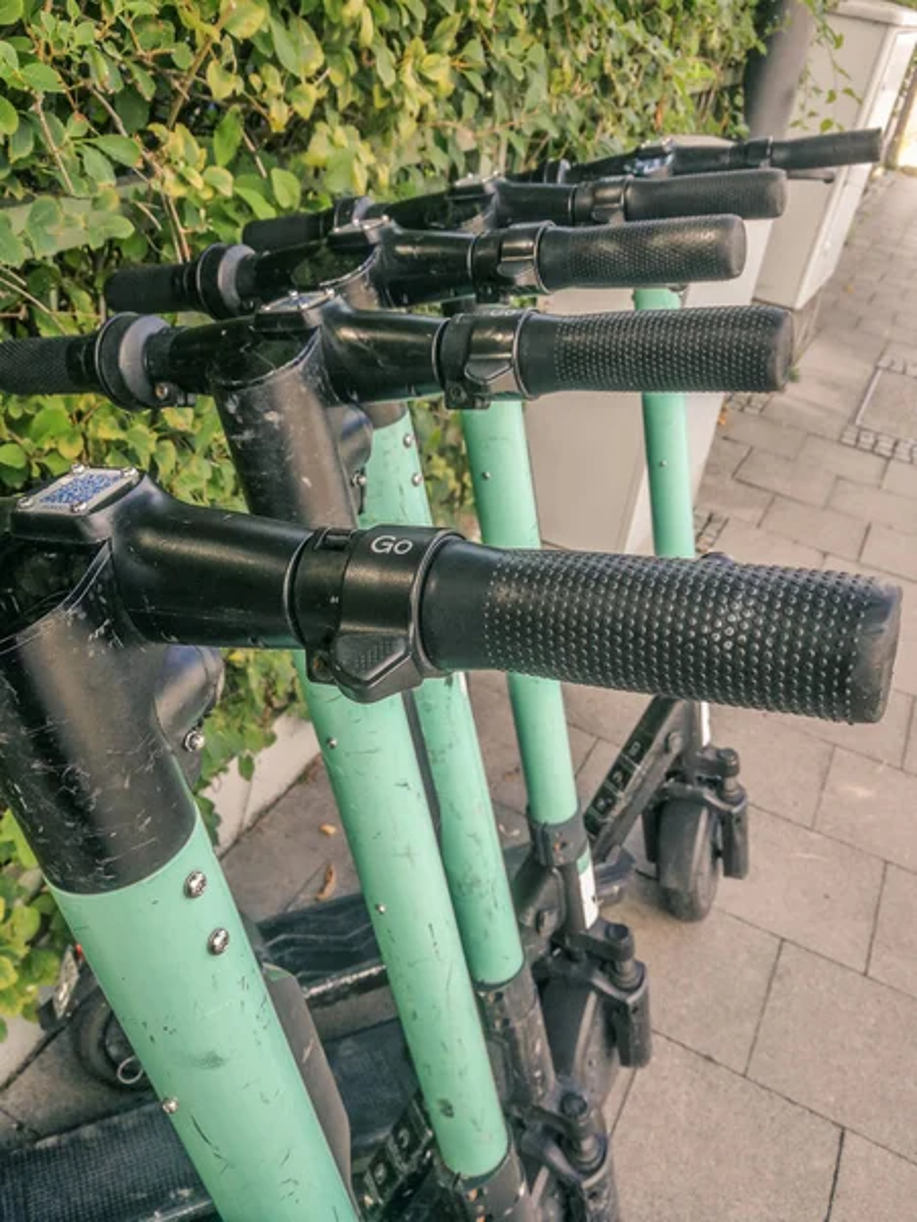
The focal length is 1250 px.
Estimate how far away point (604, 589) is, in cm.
32.4
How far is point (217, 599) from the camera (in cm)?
35.5
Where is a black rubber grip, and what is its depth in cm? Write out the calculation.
Position in the image: (667, 628)
Edges: (422, 603), (891, 652)
Size in the image = √((891 − 422)² + (652 − 603)²) = 472 px
True size ≈ 12.0 cm
Distance from the camera = focal length × true size / size in the image = 1250 × 12.0 / 472 = 31.8 cm
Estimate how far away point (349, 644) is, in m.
0.341
